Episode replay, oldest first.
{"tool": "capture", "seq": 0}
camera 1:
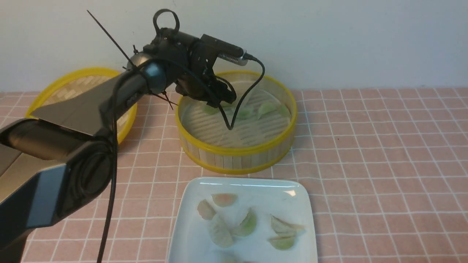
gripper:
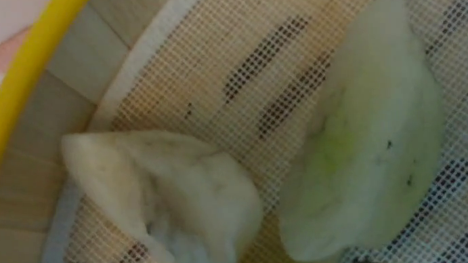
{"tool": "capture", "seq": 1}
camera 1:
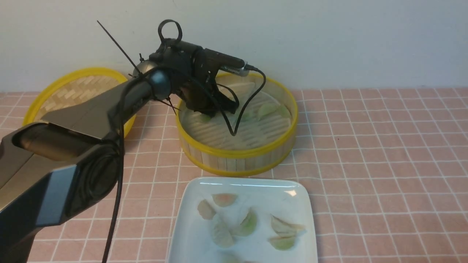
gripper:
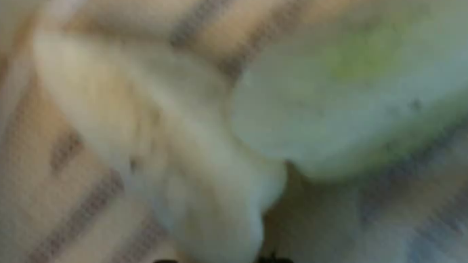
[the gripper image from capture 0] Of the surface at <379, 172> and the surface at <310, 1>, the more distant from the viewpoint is the surface at <310, 1>.
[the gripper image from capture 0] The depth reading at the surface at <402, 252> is 14 cm.
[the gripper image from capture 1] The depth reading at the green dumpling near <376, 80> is 11 cm.
